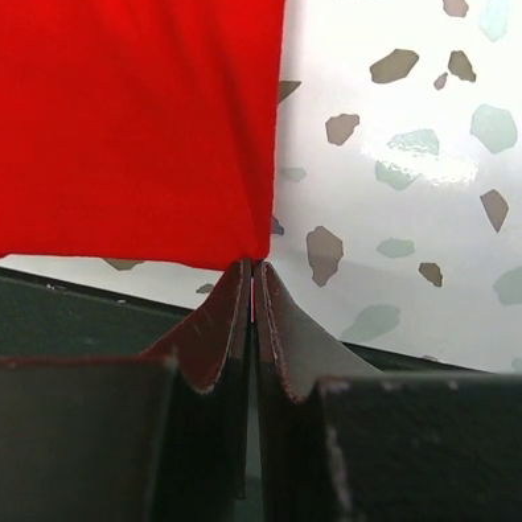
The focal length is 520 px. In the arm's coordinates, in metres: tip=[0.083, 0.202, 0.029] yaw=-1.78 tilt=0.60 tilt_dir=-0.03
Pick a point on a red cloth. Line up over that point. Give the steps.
Red cloth: pixel (54, 56)
Where the gripper would land: (259, 256)
Offset right in the image ~ -0.059 m
Offset up in the image ~ 0.060 m
Image right, in the arm's axes = (cos(yaw), sin(yaw)) = (cos(-1.78), sin(-1.78)) = (-0.208, -0.978)
Image up, in the arm's axes = (-sin(yaw), cos(yaw)) = (0.978, -0.208)
Move = offset right * image right + offset up * image up = -0.059 * (-0.208, -0.978) + 0.060 * (0.978, -0.208) = (0.071, 0.045) m
Target = tip + move = (0.083, 0.202) + (0.071, 0.045) = (0.154, 0.247) m
Length of the move = sqrt(0.071**2 + 0.045**2) = 0.084 m
Lined up already (within 0.02 m)? 0.084 >= 0.02, so no
